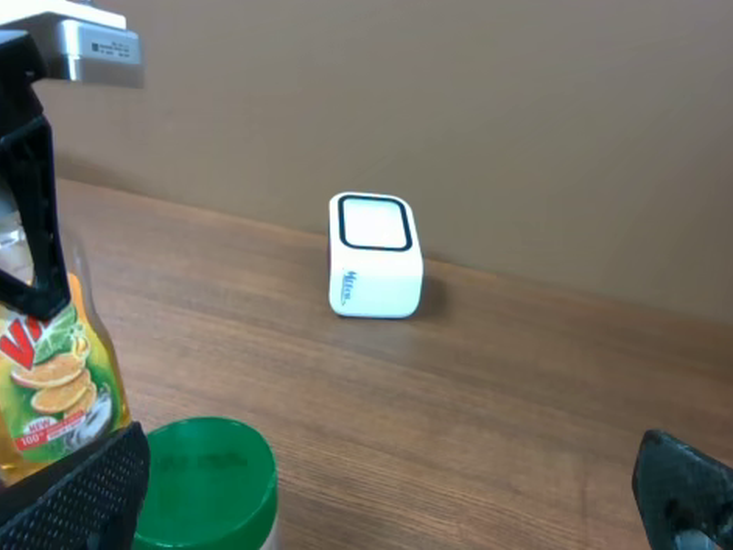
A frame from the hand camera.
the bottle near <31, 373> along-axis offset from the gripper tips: 10.1 cm
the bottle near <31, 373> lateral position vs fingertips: left by 15.3 cm
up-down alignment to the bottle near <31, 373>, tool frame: down by 5.7 cm
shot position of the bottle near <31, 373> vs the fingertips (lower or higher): higher
